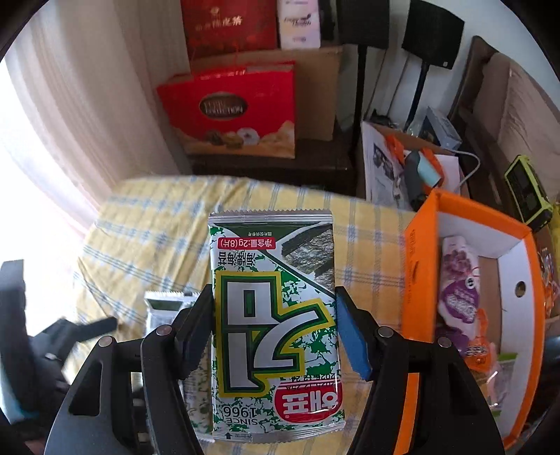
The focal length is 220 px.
- farther of the point at (119, 133) and the point at (274, 235): The point at (119, 133)
- the point at (150, 339) z distance from camera: 2.6 inches
- the point at (125, 183) range from camera: 11.3 inches
- the point at (133, 349) observed depth: 2.5 inches
- the point at (195, 57) depth from viewpoint: 14.9 inches
- camera-to-point at (231, 266) distance: 4.5 inches
